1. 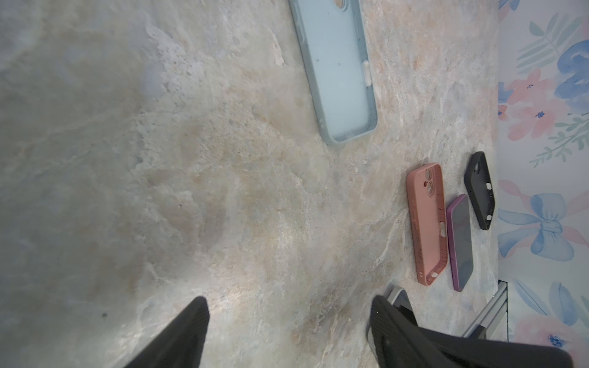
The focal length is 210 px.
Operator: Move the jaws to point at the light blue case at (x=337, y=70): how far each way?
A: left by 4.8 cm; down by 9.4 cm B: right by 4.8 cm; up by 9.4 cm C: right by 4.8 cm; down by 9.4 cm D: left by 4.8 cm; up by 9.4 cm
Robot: B
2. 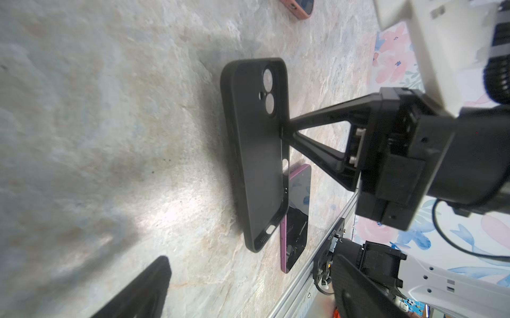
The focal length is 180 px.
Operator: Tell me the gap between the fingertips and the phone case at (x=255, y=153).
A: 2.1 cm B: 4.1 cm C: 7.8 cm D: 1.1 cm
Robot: C
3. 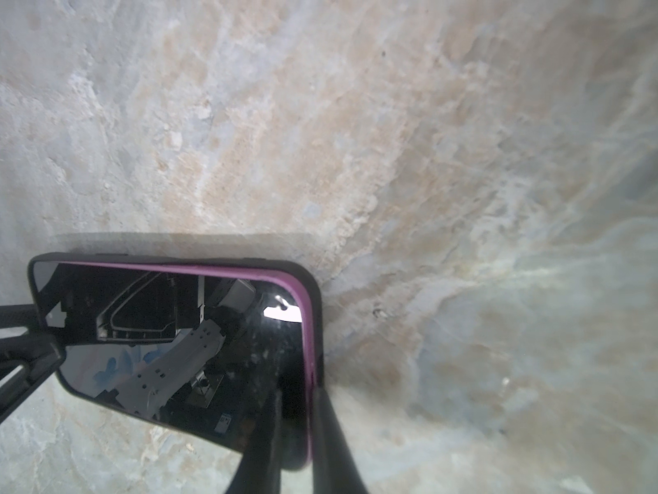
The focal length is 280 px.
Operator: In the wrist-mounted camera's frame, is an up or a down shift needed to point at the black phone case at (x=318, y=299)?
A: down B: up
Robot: B
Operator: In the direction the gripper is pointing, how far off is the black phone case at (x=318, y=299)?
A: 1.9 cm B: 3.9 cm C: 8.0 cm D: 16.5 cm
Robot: A
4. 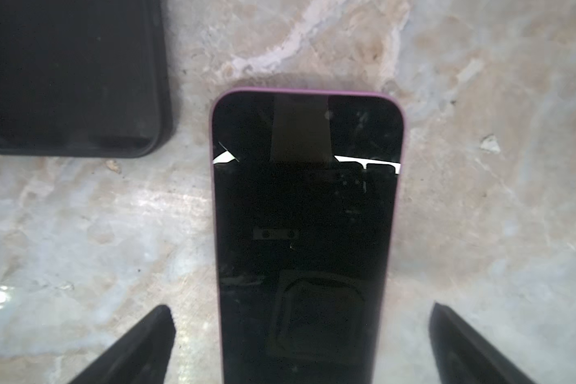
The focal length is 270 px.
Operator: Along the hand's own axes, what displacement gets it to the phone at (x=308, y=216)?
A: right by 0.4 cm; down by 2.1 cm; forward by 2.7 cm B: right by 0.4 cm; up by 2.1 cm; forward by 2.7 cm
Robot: B
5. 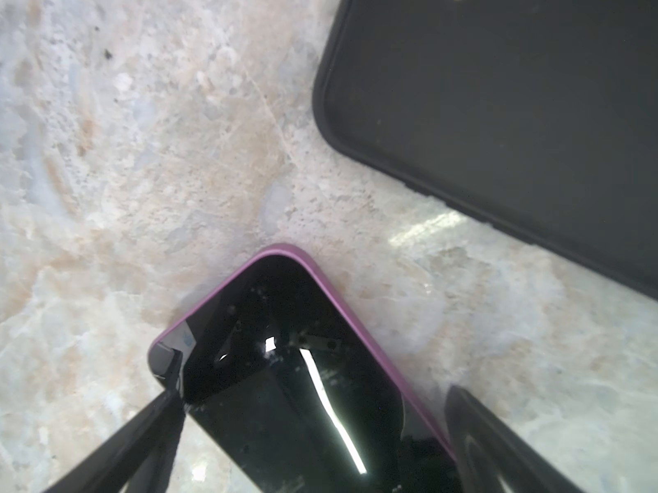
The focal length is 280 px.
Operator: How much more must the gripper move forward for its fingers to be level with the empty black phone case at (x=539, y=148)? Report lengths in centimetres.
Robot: 1.2 cm
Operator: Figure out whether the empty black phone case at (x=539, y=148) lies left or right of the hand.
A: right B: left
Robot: A
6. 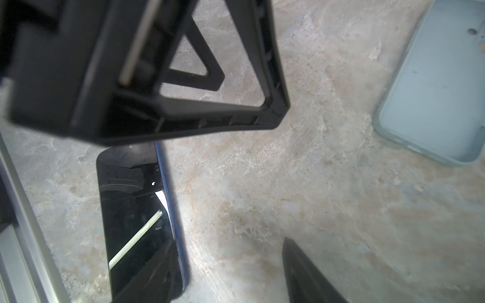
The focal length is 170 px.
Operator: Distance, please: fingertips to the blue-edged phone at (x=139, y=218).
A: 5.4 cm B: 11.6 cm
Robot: B
